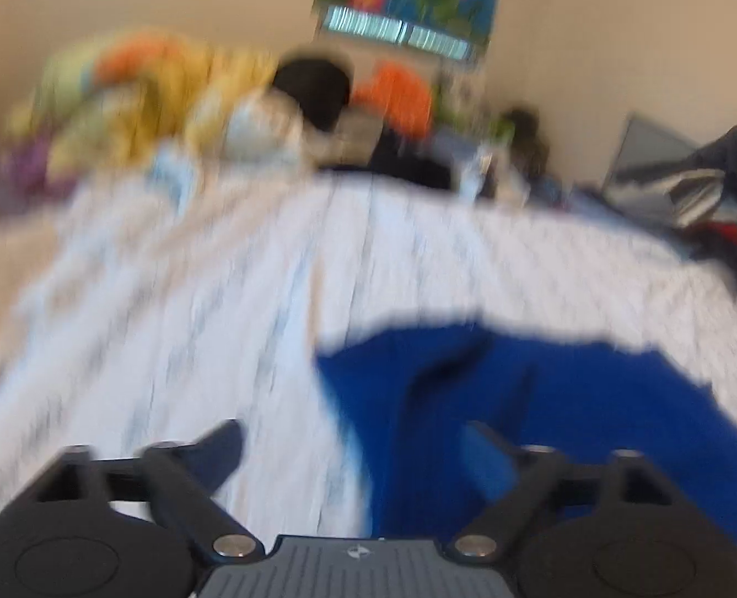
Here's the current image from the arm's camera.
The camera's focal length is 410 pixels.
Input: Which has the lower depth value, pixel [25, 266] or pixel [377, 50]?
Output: pixel [25, 266]
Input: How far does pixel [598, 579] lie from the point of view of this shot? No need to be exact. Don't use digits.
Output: four centimetres
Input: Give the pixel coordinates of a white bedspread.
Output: [197, 320]
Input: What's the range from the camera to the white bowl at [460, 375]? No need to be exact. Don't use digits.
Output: white bowl not found
